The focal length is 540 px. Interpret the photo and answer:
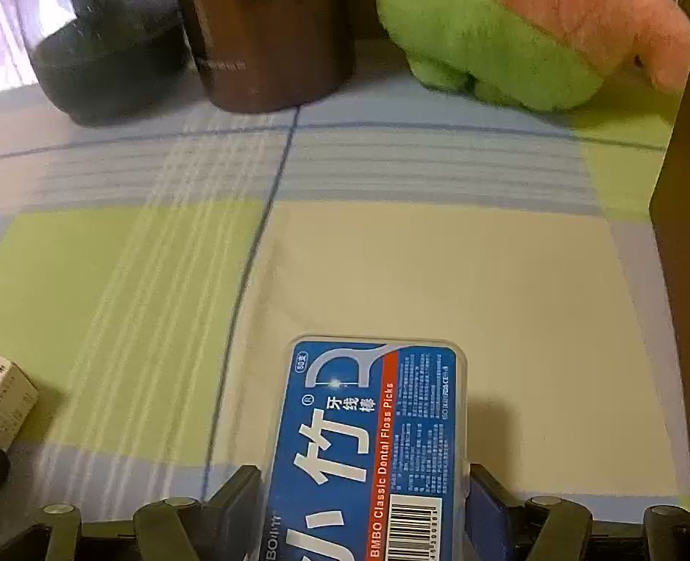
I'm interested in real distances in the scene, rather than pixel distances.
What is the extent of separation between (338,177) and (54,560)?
256 mm

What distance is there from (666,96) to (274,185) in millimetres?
284

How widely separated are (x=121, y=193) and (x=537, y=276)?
23.7cm

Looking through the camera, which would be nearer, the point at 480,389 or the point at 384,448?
the point at 384,448

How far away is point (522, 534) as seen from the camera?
0.09 metres

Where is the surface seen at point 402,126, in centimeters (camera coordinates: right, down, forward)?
(3.4, -9.4, 32.7)

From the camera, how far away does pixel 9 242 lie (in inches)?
11.62

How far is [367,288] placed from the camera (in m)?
0.24

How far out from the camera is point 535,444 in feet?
0.61

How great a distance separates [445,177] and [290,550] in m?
0.22

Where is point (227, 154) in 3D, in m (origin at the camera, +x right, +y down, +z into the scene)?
(-0.071, -0.078, 0.326)

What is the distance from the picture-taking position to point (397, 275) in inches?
9.69

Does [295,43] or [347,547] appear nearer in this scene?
[347,547]

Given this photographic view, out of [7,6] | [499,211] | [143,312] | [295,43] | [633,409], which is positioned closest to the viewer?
[633,409]

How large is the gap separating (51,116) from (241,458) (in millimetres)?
353

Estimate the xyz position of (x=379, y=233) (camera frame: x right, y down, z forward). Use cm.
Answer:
(1.6, -2.3, 26.6)

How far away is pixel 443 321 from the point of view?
0.23 metres

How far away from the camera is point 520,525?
0.09 meters

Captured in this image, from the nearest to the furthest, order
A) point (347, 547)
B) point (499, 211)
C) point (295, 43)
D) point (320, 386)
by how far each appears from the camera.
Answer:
1. point (347, 547)
2. point (320, 386)
3. point (499, 211)
4. point (295, 43)

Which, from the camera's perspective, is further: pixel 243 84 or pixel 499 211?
pixel 243 84

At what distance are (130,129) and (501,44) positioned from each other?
0.825ft

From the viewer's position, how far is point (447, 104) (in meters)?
0.34

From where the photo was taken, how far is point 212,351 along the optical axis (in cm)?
22.8
